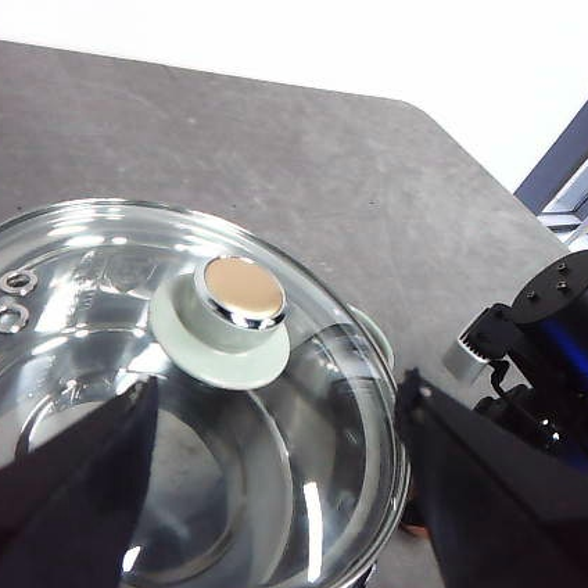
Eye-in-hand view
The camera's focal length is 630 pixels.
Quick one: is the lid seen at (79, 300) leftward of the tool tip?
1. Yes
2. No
1. Yes
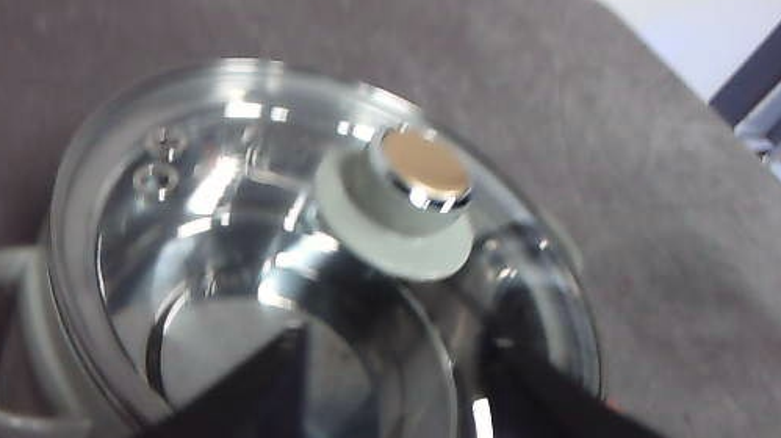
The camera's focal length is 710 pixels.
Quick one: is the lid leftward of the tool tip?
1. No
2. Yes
2. Yes
